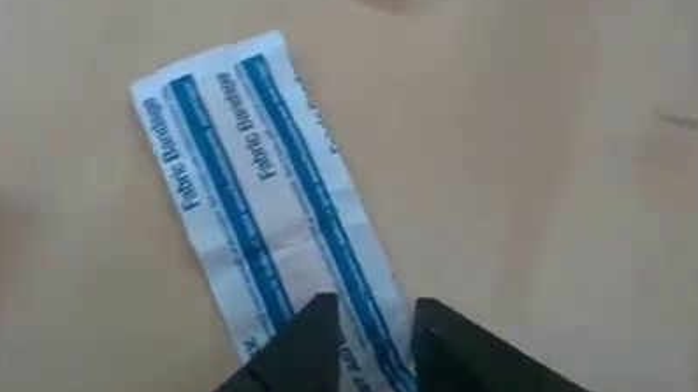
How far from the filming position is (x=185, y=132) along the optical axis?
0.09 metres

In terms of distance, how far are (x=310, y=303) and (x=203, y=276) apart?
0.02 metres

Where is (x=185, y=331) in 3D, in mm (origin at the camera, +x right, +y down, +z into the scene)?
(-24, 20, 81)

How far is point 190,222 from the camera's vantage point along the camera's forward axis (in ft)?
0.28

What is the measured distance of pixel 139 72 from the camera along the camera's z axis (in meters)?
0.09

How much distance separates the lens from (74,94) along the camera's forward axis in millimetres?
89

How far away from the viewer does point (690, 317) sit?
9.2 cm

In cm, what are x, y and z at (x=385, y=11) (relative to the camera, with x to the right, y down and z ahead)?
(0.6, -3.3, 10.3)

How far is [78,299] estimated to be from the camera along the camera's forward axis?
3.21 inches

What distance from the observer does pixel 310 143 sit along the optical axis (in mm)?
95

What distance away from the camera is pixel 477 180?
3.78 inches

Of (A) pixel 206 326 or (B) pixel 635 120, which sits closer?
(A) pixel 206 326

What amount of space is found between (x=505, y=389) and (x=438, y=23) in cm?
6.5

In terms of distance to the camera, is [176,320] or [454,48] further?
[454,48]

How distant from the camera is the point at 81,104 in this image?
0.09 m

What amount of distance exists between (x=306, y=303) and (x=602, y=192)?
0.05 meters

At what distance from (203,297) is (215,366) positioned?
0.01 meters

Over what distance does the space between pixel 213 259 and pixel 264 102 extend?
0.03 meters

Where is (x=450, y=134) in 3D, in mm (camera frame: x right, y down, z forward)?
(17, -10, 99)

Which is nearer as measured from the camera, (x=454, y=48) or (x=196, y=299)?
(x=196, y=299)

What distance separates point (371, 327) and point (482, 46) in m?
0.05
